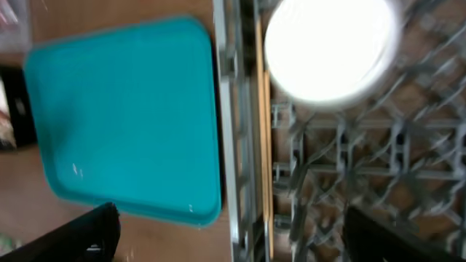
To face the dish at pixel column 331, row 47 head-on, the arm should shift in its camera frame up.
The left/right gap between the gripper fingers and the thin wooden chopstick measures 37 millimeters to the right.
From the hand's current position, the dish is to the right.
The forward distance from the fingertips along the gripper's pointing direction to the thin wooden chopstick is 183 millimeters.
